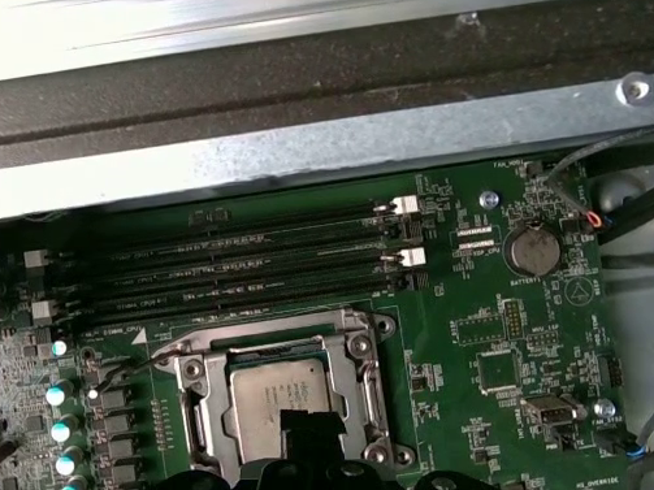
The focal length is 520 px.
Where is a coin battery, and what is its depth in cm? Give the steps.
Location: (532, 250)
Edges: (503, 250), (561, 250)
Apparent size = 561 − 503 = 58 px
Physical size ≈ 2.3 cm
Distance = focal length × physical size / apparent size = 520 × 2.3 / 58 = 20.6 cm
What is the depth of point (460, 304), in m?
0.217
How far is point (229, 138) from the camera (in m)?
0.071
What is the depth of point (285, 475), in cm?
9.9
